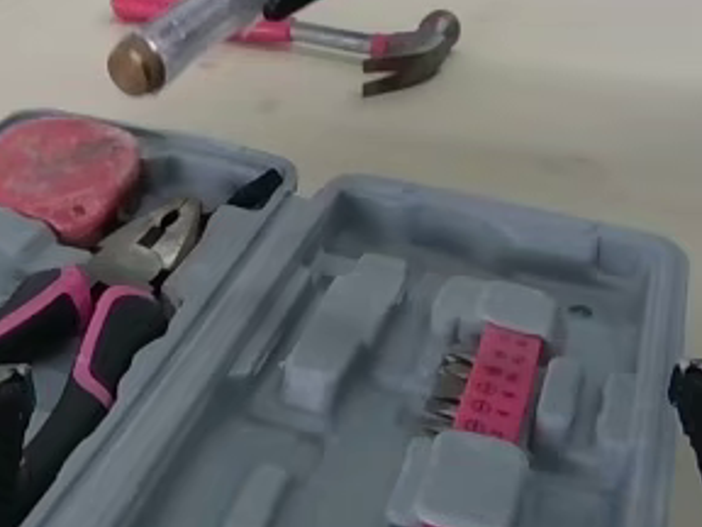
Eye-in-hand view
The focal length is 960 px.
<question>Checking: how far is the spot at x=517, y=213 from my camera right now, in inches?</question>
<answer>12.6</answer>
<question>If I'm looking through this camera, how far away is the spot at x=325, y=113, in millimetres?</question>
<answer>420</answer>
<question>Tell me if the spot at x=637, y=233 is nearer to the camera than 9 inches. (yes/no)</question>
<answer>No.</answer>
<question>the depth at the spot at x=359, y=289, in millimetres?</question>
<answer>290</answer>
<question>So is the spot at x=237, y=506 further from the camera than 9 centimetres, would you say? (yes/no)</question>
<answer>Yes.</answer>
